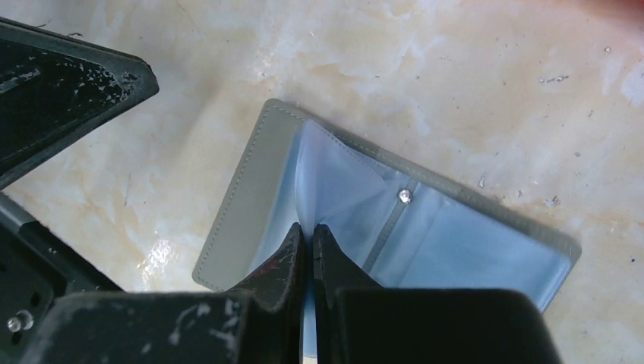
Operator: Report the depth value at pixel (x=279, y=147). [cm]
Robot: The camera is 16.9 cm from pixel (x=279, y=147).
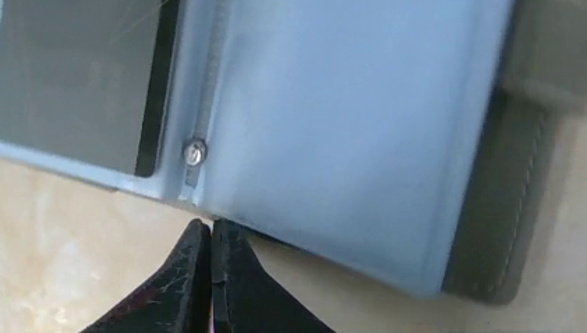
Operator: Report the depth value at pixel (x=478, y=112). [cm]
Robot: The camera is 12.2 cm from pixel (x=478, y=112).
